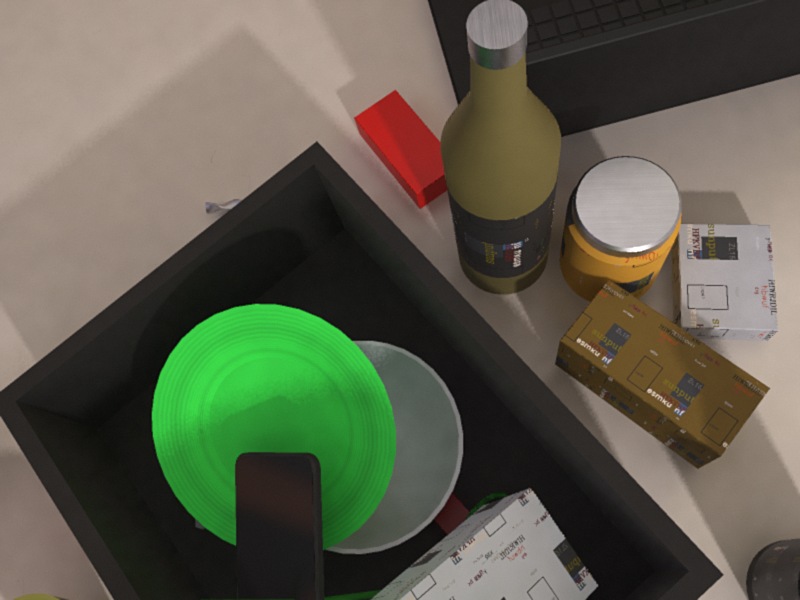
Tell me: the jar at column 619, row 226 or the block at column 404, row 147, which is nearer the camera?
the jar
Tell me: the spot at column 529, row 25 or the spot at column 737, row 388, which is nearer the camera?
the spot at column 737, row 388
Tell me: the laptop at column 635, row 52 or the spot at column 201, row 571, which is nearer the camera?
the laptop at column 635, row 52
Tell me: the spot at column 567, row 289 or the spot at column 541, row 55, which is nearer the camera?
the spot at column 541, row 55
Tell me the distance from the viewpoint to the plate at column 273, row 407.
55.2 cm
